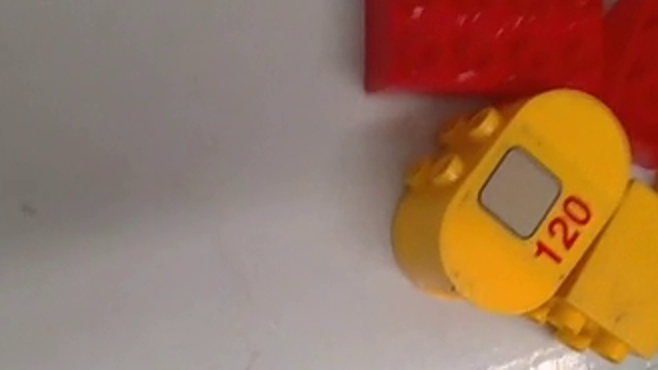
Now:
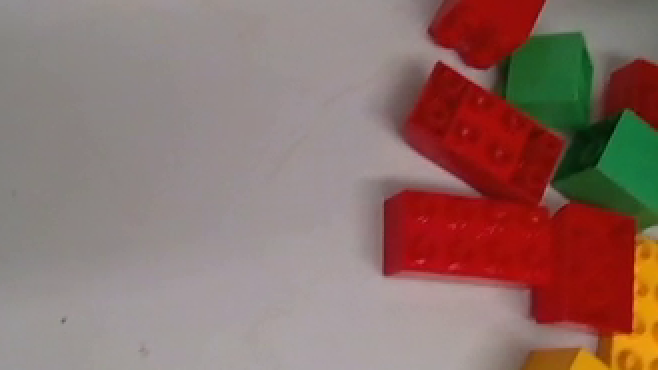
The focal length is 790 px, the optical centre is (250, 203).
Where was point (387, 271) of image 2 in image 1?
[369, 86]
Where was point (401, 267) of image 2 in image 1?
[388, 80]
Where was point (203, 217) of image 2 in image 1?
[103, 20]
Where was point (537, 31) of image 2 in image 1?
out of view
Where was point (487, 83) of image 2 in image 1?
out of view
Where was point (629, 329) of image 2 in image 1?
out of view
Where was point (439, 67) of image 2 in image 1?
out of view
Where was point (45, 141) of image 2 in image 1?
out of view
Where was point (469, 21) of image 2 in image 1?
out of view
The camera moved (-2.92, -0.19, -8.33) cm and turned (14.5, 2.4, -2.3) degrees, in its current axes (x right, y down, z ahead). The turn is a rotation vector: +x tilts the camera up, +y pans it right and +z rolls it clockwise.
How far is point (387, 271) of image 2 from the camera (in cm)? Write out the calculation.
In image 1: (369, 86)
Lens distortion: small
Without the rotation = (369, 86) rotated by (-14.5, -2.4, 2.3) degrees = (335, 291)
Shift in x = 335 - 387 = -52 px
Pixels from centre = 335 - 250 = 85 px
Depth = (focal length * move right - pixels from centre * move ahead) / shift = (790 * (-2.92) - 85 * (-8.33)) / (-52) = (-2306.8 - (-708.05)) / (-52) = -1598.75 / (-52) = 30.7 cm
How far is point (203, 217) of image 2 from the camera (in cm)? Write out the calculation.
In image 1: (103, 20)
Lens distortion: small
Without the rotation = (103, 20) rotated by (-14.5, -2.4, 2.3) degrees = (76, 216)
Shift in x = 76 - 203 = -127 px
Pixels from centre = 76 - 250 = -174 px
Depth = (focal length * move right - pixels from centre * move ahead) / shift = (790 * (-2.92) - (-174) * (-8.33)) / (-127) = (-2306.8 - 1449.42) / (-127) = -3756.22 / (-127) = 29.6 cm
